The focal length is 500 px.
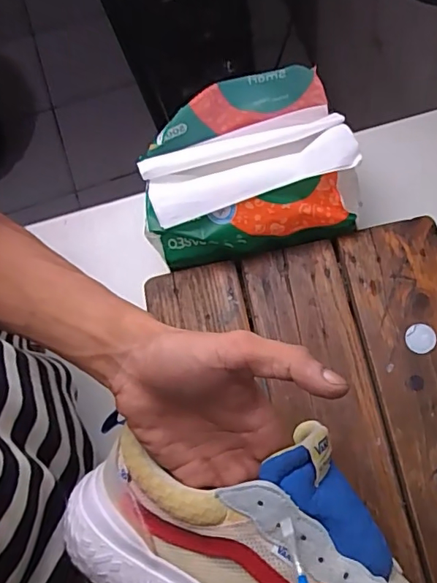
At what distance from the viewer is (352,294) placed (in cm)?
45.5

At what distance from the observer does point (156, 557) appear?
31.2 centimetres

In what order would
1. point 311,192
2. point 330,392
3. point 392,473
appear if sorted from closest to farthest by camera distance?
point 330,392
point 392,473
point 311,192

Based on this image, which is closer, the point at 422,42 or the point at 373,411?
the point at 373,411

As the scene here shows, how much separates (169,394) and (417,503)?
0.760 feet

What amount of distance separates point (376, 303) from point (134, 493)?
0.852 feet

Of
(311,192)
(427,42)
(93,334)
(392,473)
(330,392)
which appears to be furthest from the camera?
(427,42)

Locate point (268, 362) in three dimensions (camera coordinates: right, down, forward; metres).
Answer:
(0.028, 0.039, 0.267)

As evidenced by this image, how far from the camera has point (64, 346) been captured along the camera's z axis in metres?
0.352

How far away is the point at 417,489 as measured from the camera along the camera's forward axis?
1.244 ft

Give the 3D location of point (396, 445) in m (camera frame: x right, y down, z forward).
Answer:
(0.151, 0.130, 0.396)

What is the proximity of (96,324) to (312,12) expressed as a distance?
1098mm

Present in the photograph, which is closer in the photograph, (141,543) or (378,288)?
(141,543)

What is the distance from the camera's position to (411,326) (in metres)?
0.427

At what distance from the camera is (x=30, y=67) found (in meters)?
1.872

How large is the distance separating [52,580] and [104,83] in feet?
5.578

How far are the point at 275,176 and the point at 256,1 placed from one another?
3.144ft

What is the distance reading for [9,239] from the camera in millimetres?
407

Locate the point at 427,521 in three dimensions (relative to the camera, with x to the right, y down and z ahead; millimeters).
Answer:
(168, 187, 371)

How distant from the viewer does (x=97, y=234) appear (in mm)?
590

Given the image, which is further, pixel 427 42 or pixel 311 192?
pixel 427 42

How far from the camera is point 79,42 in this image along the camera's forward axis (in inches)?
70.57

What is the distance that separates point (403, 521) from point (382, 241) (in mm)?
251
